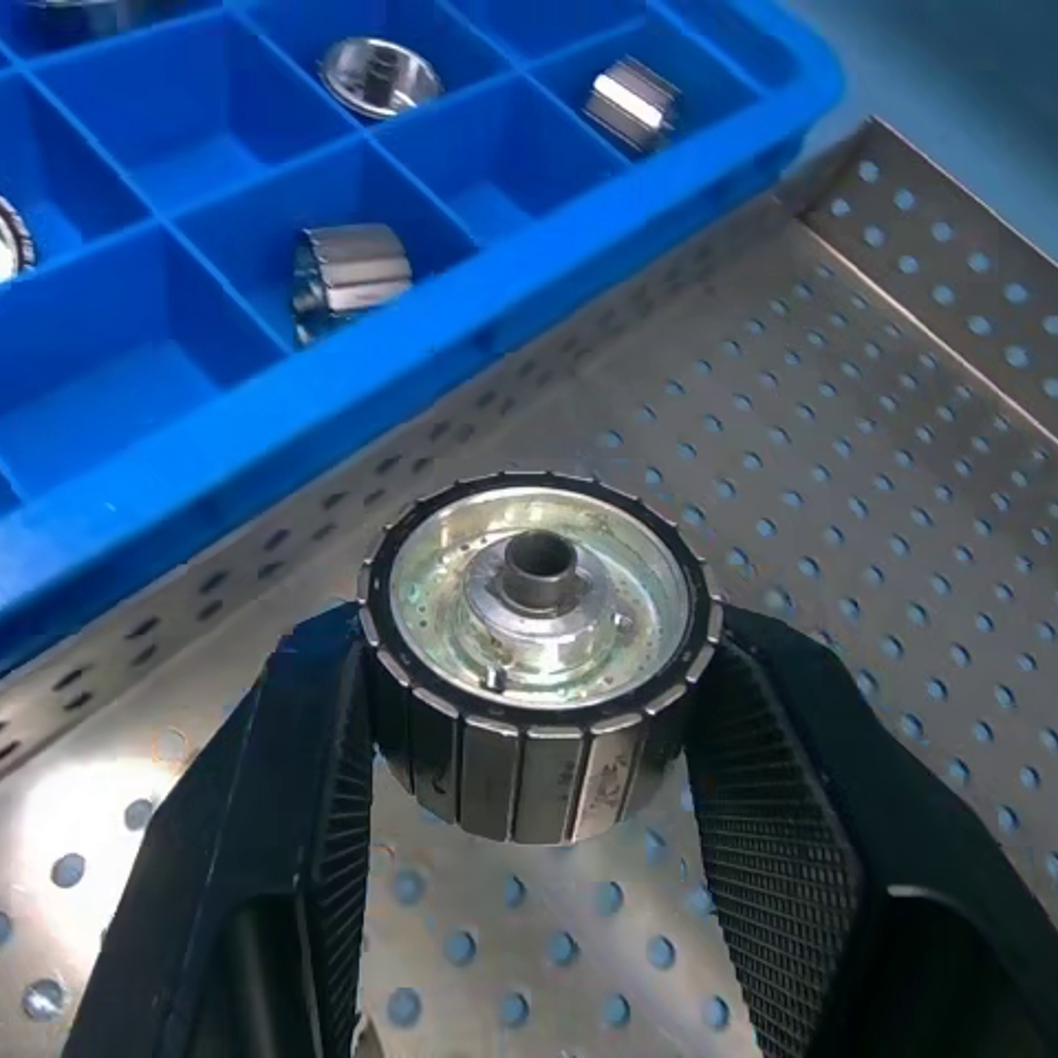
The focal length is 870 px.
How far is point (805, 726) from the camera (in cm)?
6.9
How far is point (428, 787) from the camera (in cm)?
9.0
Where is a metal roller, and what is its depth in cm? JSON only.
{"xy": [545, 618], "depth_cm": 8.6}
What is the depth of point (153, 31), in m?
0.220
